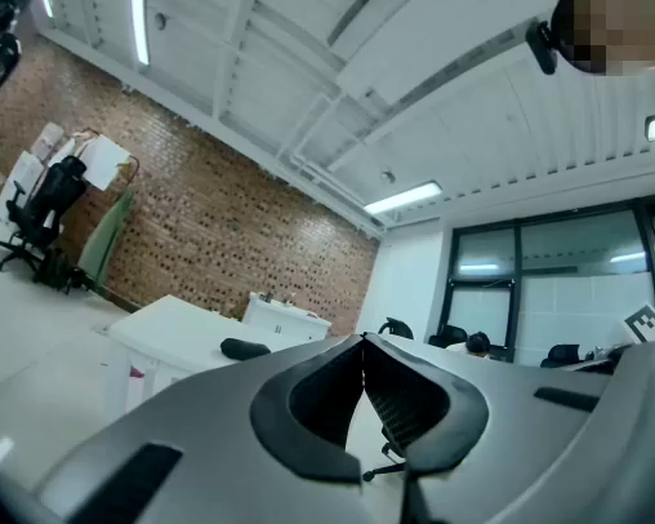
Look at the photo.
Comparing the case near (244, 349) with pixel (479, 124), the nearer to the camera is the case near (244, 349).
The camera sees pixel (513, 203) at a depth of 5.1 ft.
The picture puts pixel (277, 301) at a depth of 8.6 ft.
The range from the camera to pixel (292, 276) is 8.9 ft.
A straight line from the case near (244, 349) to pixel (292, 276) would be 7.2 ft long.
